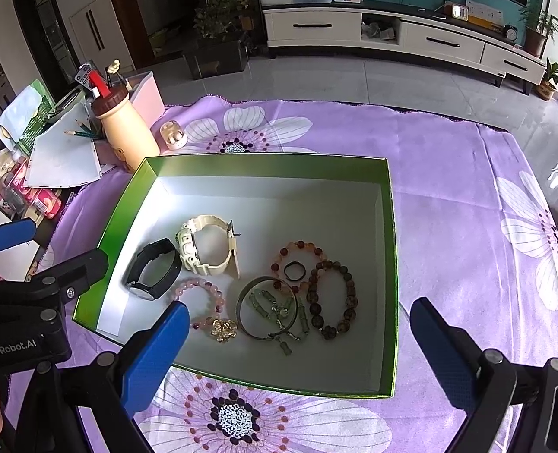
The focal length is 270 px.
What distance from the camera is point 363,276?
0.246 metres

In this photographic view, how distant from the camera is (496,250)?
0.234 meters

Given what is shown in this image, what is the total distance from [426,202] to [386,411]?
9.30 inches

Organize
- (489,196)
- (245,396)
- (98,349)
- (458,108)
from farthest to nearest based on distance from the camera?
1. (458,108)
2. (489,196)
3. (98,349)
4. (245,396)

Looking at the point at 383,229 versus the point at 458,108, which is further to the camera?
the point at 458,108

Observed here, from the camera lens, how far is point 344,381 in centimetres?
19.6

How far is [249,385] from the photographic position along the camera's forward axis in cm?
14.4

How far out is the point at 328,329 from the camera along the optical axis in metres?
0.219

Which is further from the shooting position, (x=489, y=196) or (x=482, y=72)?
(x=482, y=72)

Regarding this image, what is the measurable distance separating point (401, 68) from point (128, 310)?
179.8cm

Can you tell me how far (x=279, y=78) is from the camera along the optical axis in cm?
137.8

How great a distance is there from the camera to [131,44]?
1777 mm

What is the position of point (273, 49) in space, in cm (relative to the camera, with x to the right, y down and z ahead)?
(-6.3, -118.2, 149.9)

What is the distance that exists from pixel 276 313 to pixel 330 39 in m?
1.699

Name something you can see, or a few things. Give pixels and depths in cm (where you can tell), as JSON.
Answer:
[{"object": "white floor", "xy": [320, 79], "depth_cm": 132.2}, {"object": "gold charm", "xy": [224, 331], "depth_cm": 23.2}, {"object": "purple flowered cloth", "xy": [457, 213], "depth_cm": 26.9}, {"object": "dark brown bead bracelet", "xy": [331, 299]}, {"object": "amber bead bracelet", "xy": [299, 252]}]

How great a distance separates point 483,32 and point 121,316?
2.091 m

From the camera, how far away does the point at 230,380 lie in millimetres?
146

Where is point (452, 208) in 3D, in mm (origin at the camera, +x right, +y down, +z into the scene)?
(211, -23, 274)
